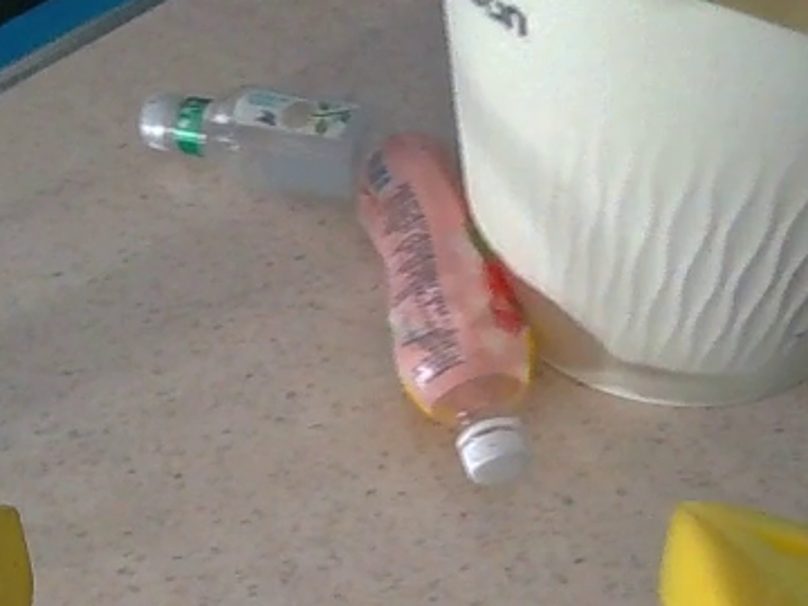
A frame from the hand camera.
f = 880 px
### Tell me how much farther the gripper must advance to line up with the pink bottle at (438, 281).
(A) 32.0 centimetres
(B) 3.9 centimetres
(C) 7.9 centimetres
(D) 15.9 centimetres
(A)

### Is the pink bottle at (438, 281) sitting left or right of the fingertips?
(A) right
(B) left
(A)

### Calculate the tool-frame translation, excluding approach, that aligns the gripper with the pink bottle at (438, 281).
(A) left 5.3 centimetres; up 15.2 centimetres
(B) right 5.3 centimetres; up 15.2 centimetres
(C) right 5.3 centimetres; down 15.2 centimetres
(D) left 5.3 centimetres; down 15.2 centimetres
(C)

